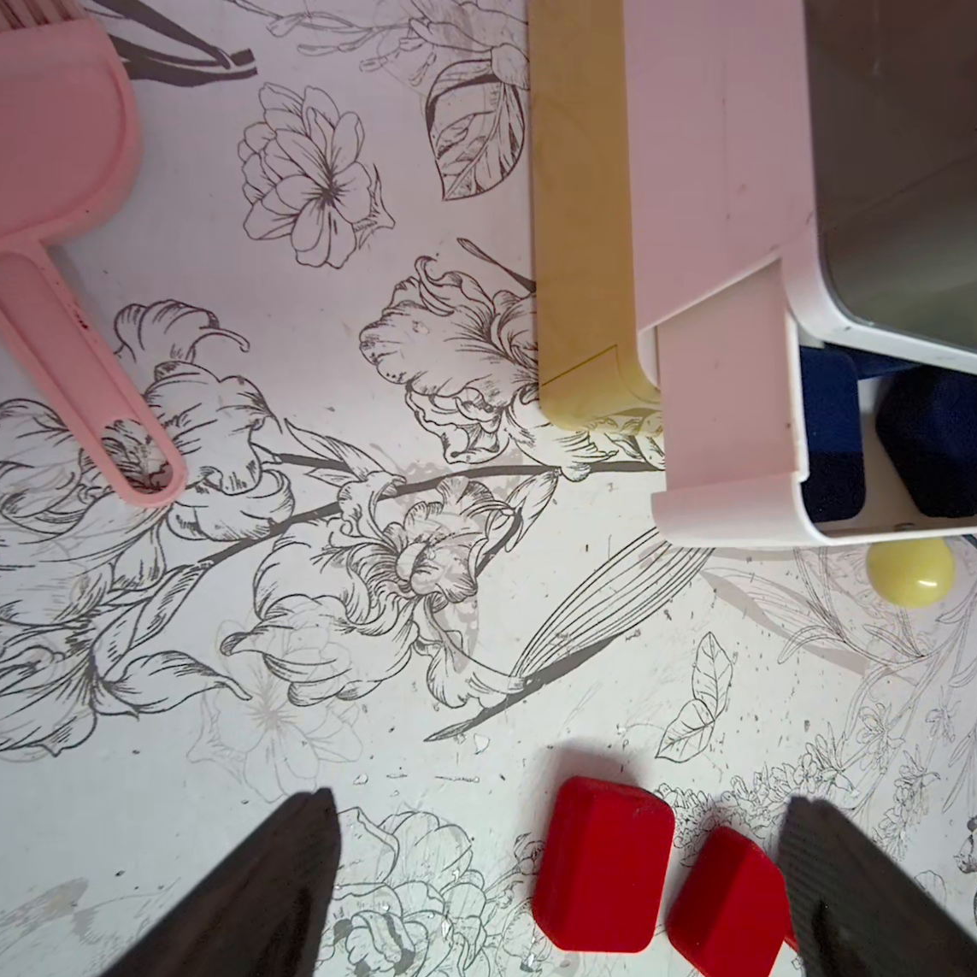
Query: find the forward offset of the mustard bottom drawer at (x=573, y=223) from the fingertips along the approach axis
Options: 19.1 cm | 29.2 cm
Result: 19.1 cm
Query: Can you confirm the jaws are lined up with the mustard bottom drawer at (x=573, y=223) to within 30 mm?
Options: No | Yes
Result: No
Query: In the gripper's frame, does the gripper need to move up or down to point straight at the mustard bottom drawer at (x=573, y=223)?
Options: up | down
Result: up
